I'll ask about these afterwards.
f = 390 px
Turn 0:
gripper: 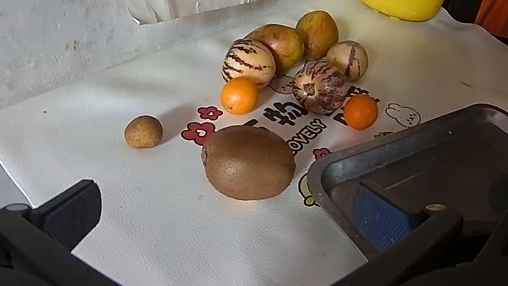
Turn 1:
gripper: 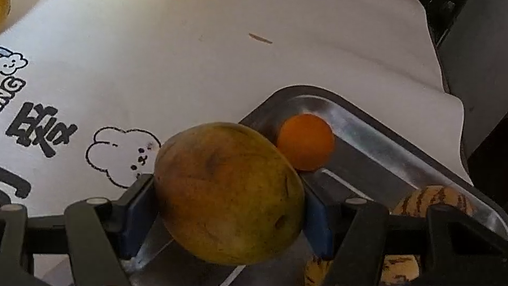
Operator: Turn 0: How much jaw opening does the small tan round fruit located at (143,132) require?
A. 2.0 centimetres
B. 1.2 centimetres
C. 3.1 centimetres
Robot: C
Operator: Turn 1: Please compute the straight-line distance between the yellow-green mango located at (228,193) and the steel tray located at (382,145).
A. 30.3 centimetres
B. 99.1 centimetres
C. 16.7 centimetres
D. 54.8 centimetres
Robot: C
